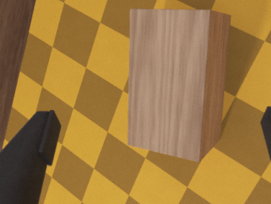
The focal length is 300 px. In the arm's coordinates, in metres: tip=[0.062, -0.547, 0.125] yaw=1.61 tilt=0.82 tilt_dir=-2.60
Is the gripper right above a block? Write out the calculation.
Block: pixel (176, 80)
Spot straight below the gripper: (226, 82)
Gap right in the image ≈ -0.019 m
Gap up in the image ≈ 0.006 m
Image right, in the arm's axes = (cos(yaw), sin(yaw)) = (cos(1.61), sin(1.61)) = (-0.039, 0.999)
Image up, in the arm's axes = (-sin(yaw), cos(yaw)) = (-0.999, -0.039)
Move = gap right · image right + gap up · image up = -0.019 · (-0.039, 0.999) + 0.006 · (-0.999, -0.039) = (-0.005, -0.019) m
New position = tip + move = (0.062, -0.547) + (-0.005, -0.019) = (0.057, -0.566) m
Length of the move = √((-0.005)² + (-0.019)²) = 0.01965 m
Lined up (within 0.02 m)? 0.01965 < 0.02, so yes
